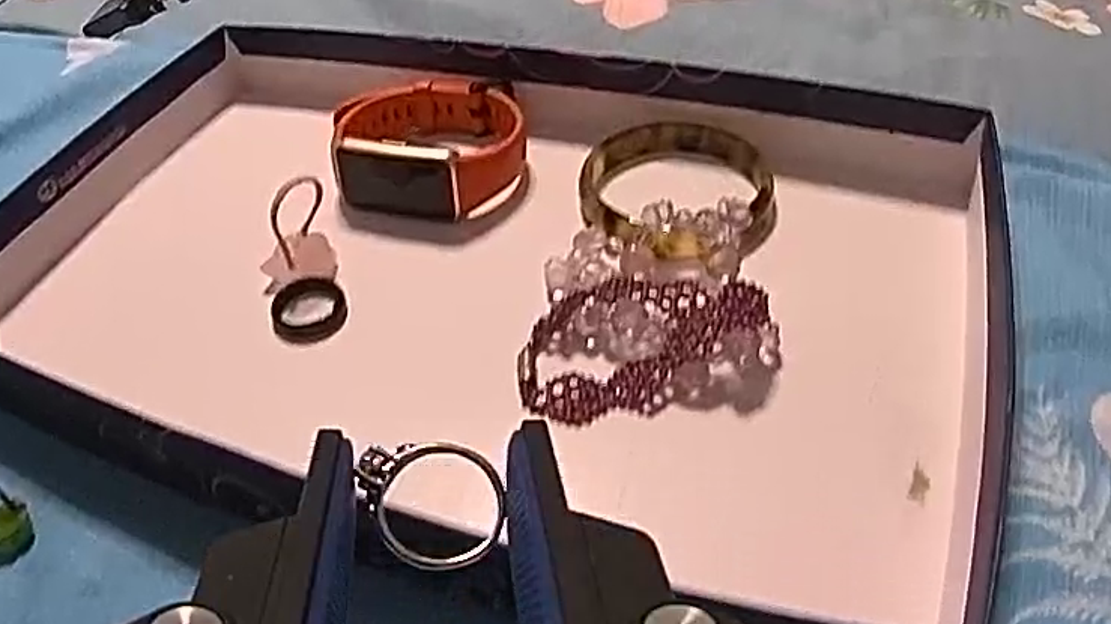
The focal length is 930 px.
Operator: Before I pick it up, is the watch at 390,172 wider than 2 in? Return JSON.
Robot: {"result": true}
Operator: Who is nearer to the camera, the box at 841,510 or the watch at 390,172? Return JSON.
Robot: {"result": "box"}
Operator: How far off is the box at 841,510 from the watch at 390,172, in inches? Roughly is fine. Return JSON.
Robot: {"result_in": 7}
